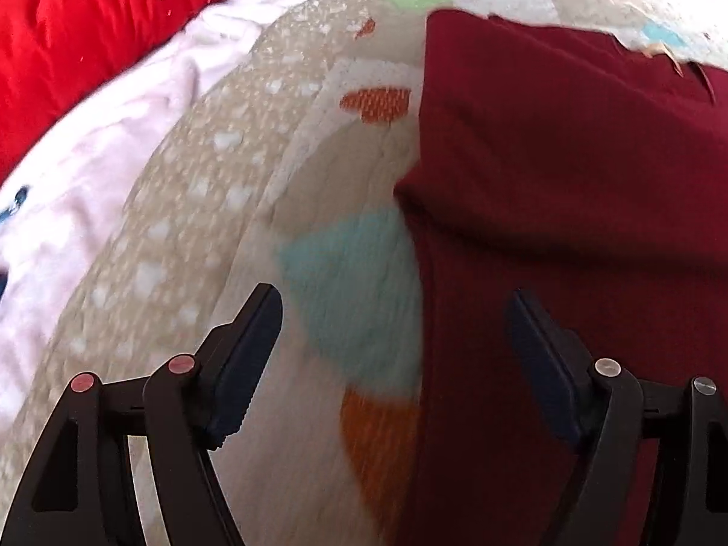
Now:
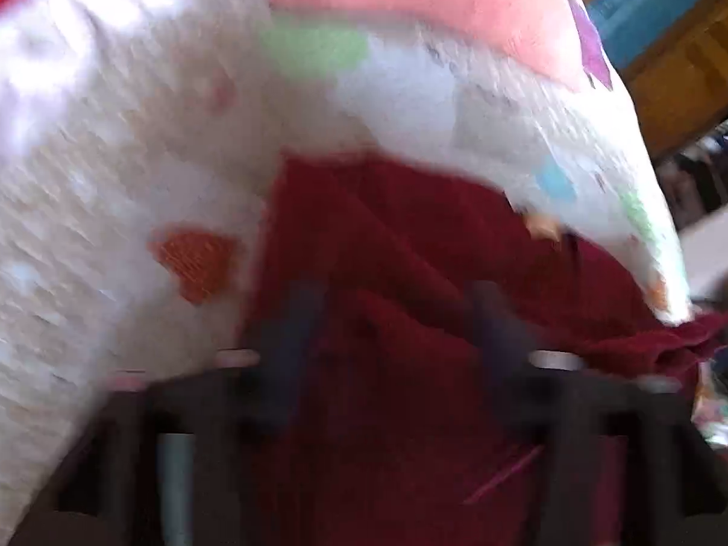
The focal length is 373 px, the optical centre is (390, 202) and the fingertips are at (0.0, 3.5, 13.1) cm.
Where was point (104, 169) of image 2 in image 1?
[289, 75]
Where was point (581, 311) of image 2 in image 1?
[724, 110]
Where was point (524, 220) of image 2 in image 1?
[641, 53]
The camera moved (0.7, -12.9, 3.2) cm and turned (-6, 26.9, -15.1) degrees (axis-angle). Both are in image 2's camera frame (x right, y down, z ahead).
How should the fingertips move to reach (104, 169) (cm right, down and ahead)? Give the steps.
In image 1: (289, 75)
Lens distortion: large, but it mostly cancels out here
With the camera's turn undone = (289, 75) rotated by (6, -26.9, 15.1) degrees = (105, -71)
Shift in y = -71 - 169 = -240 px
Pixels from centre = -71 - 202 = -273 px
Depth = (focal length * move down - pixels from centre * move ahead) / shift = (373 * (-12.9) - (-273) * 3.2) / (-240) = (-4811.7 - (-873.6)) / (-240) = -3938.1 / (-240) = 16.4 cm
Right of the camera ≈ -16.1 cm
Down from the camera ≈ -1.9 cm
Offset = (right, down, depth) - fingertips = (-16.1, -1.9, 16.4) - (0.0, 3.5, 13.1) = (-16.1, -5.4, 3.3) cm
Is that point where the fingertips would close? no
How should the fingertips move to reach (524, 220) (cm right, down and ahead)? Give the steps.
In image 1: (641, 53)
Lens distortion: too large to triangulate
Depth by eye ≈ 28.5 cm
Right of the camera ≈ 10.7 cm
Down from the camera ≈ 1.4 cm
Offset = (right, down, depth) - fingertips = (10.7, 1.4, 28.5) - (0.0, 3.5, 13.1) = (10.7, -2.1, 15.4) cm
Is that point where the fingertips would close? no
